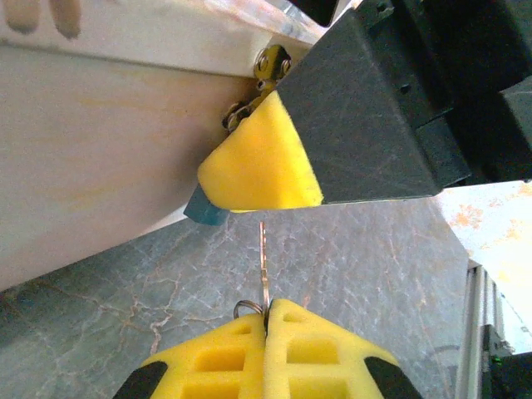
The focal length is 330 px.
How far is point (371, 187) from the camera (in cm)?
9.2
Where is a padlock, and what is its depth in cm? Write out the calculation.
Position in the image: (205, 213)
Edges: (190, 198), (218, 225)
Span in the image = sqrt((218 - 190)^2 + (225 - 198)^2) = 39 px
Actual span ≈ 1.4 cm
Depth = focal length * actual span / span in the image = 330 * 1.4 / 39 = 11.8 cm
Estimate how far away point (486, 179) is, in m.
0.097
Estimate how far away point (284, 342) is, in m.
0.066
